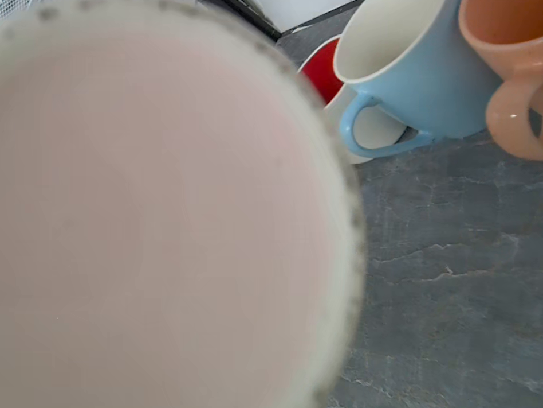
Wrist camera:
depth reading for pixel <492, 17> = 26.9 cm
depth reading for pixel <429, 15> = 28.7 cm
depth reading for pixel <341, 73> = 31.0 cm
depth reading for pixel <524, 82> = 22.8 cm
